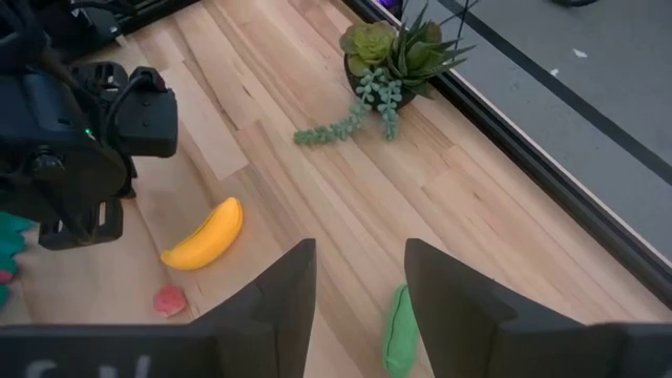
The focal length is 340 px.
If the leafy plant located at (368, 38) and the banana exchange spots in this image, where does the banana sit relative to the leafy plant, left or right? Right
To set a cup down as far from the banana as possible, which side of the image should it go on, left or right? Right
